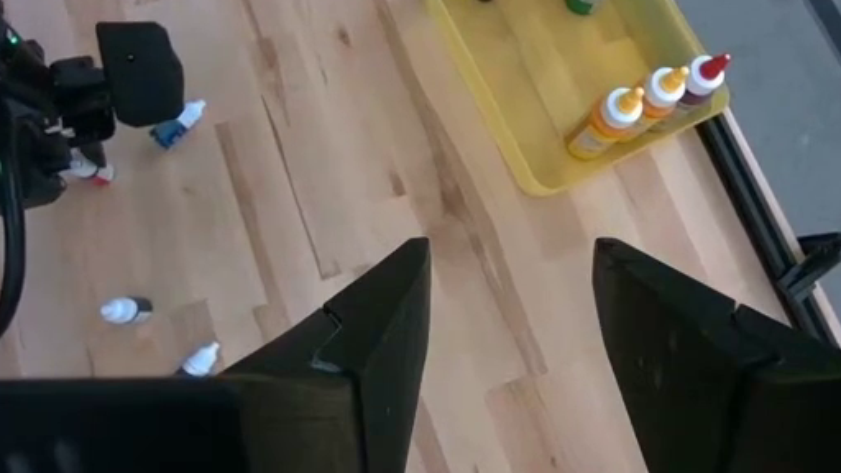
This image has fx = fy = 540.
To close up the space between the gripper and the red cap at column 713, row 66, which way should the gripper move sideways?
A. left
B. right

B. right

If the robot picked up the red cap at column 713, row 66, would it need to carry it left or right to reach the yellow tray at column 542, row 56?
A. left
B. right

A. left

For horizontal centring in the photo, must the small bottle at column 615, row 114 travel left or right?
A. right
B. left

B. left

